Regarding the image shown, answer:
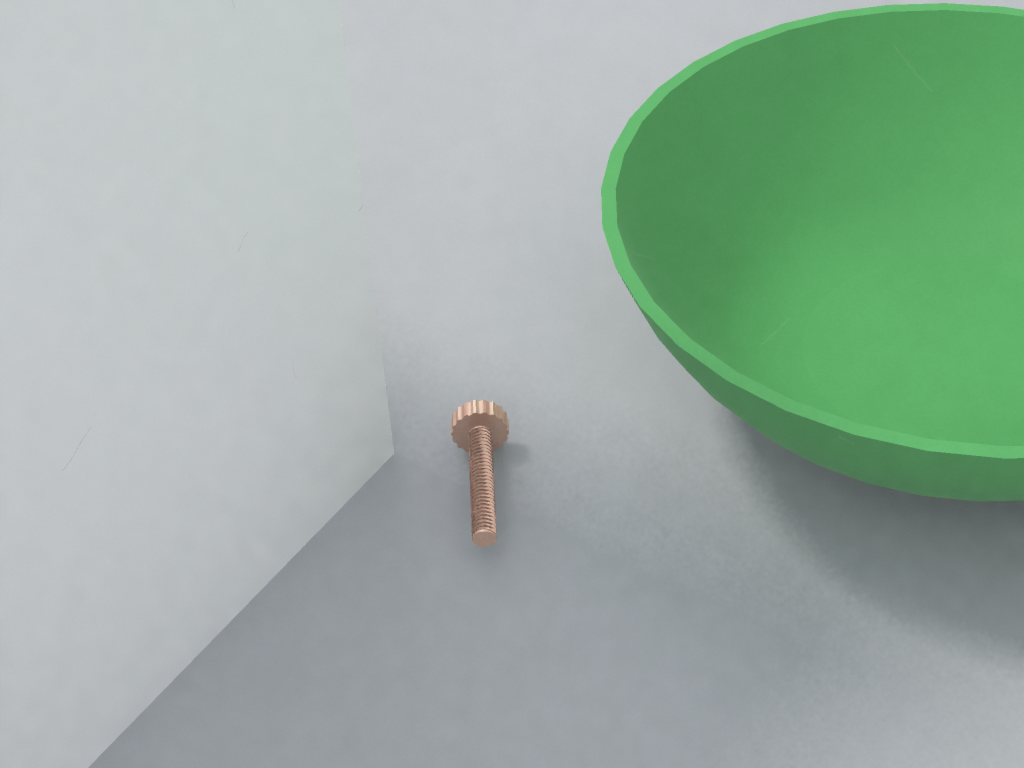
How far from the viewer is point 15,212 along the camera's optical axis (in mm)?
268

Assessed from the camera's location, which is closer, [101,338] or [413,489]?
[101,338]

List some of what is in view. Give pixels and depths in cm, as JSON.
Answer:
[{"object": "bolt", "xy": [480, 441], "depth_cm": 37.9}]

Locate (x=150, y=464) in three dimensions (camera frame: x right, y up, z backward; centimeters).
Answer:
(-6.2, -1.4, -31.7)

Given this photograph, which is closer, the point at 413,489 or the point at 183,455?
the point at 183,455

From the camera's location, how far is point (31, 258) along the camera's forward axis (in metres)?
0.274

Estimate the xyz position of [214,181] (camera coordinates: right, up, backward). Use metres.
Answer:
(-0.049, 0.033, -0.305)

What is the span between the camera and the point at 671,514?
0.373 meters

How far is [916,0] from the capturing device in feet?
1.677

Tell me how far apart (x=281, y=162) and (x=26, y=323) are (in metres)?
0.060

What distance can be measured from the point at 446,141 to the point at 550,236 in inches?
1.89

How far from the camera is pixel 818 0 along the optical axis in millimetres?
513

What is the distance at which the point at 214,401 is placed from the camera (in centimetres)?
32.7

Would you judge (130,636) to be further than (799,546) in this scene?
No

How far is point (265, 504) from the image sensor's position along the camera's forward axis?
35.3 centimetres

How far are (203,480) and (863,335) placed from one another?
5.99 inches

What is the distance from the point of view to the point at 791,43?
1.381 ft
